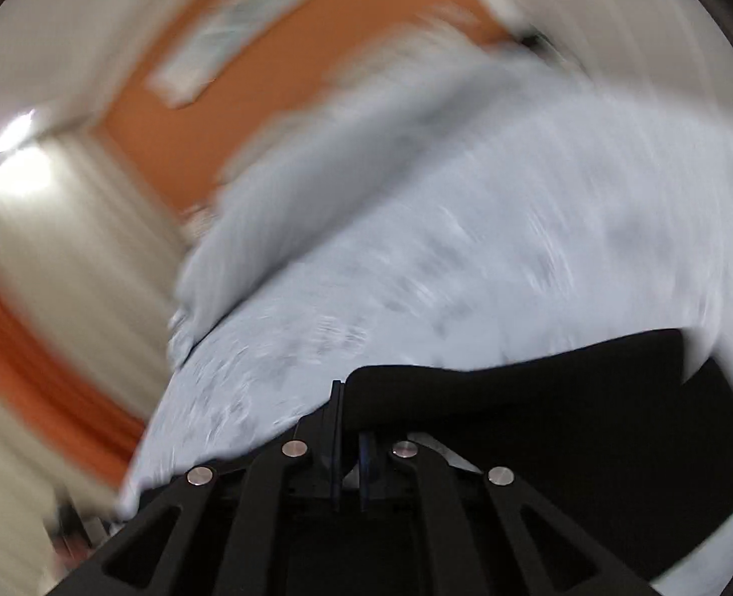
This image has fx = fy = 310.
Q1. Determine whether the surface at x=340, y=54 is located at a distance greater than 320 cm from the camera.
A1. No

Q2. Checking: how far is the surface at x=500, y=185 from the surface at x=302, y=479, in cm? Just the number.
A2. 43.0

Q3. I need to know which of the surface at x=112, y=282 and the surface at x=302, y=479 is farther from the camera.
A3. surface at x=112, y=282

Q4. How far does the camera sit from the surface at x=500, y=185, in cm? Just the number.
A4. 38.5

Q5. The surface at x=527, y=307 vs the surface at x=161, y=145: is the first one farther from the camera?
A5. No

